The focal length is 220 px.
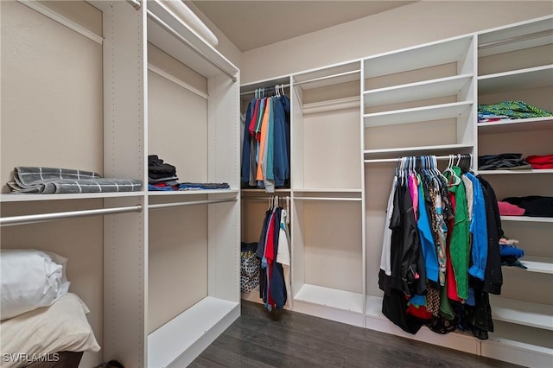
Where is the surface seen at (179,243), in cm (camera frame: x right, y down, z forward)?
(-82, 50, 184)

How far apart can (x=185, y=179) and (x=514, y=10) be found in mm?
2971

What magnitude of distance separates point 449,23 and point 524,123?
3.50ft

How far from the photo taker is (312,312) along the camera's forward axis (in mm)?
2049

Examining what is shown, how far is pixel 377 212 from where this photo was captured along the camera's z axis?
2.17 m

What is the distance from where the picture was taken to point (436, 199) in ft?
5.20

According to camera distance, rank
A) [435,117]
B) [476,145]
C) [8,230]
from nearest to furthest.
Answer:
[8,230] → [476,145] → [435,117]

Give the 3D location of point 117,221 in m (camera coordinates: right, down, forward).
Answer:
(-0.90, 0.21, 1.25)

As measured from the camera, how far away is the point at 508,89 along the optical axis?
1705 millimetres

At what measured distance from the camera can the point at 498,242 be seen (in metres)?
1.40

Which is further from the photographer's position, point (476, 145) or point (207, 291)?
point (207, 291)

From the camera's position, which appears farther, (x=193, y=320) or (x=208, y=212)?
(x=208, y=212)

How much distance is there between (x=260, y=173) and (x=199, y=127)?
71 centimetres

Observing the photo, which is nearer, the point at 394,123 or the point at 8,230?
the point at 8,230

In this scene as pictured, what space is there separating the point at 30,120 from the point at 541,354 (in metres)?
3.19

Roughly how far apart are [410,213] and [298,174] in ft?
3.48

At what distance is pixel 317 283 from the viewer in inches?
93.9

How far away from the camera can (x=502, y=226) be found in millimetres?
1751

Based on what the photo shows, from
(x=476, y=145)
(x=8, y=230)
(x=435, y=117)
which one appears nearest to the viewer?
(x=8, y=230)

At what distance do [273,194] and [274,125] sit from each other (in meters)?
0.76

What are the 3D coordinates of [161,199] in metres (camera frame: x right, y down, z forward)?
(-0.89, 0.12, 1.69)

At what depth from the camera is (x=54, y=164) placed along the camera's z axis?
1105 mm

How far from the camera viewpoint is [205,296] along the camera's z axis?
213 cm
